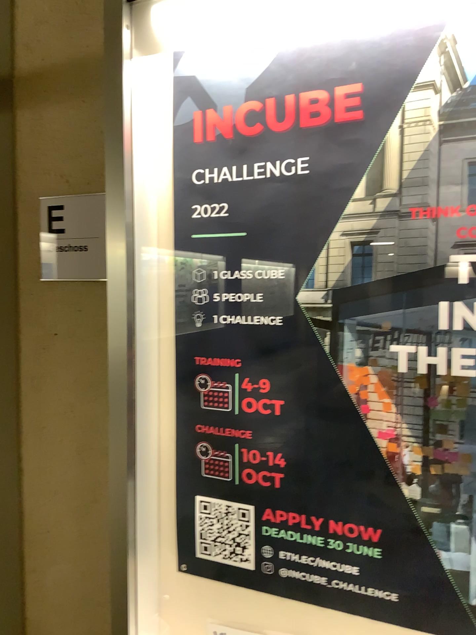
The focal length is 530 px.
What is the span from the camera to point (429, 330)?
37.9 inches

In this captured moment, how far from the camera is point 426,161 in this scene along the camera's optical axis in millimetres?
942

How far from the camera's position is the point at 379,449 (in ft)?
3.31

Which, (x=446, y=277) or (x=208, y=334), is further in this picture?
(x=208, y=334)

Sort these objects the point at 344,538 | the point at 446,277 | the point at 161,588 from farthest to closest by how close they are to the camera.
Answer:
the point at 161,588
the point at 344,538
the point at 446,277

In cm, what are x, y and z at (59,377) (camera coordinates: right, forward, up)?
(-46, 137, -17)

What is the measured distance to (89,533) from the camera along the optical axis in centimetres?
135

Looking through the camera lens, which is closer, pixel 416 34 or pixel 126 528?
pixel 416 34

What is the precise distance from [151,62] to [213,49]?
16cm

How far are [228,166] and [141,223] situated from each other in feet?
0.75

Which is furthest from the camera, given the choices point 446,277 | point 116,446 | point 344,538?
point 116,446

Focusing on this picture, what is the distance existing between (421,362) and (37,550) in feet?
3.72

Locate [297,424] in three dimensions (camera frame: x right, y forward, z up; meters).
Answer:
(0.12, 1.08, -0.23)

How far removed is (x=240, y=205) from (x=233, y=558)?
0.75m

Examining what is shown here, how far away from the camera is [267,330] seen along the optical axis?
3.60 ft

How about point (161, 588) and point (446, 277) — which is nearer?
point (446, 277)

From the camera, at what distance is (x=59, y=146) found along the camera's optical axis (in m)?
1.34

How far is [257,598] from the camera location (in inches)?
44.4

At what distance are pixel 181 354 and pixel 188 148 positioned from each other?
45cm

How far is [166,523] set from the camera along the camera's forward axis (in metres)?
1.23

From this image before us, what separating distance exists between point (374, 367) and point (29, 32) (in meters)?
1.19

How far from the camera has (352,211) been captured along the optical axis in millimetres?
1003

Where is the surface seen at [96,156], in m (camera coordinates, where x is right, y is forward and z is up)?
(-0.34, 1.27, 0.37)
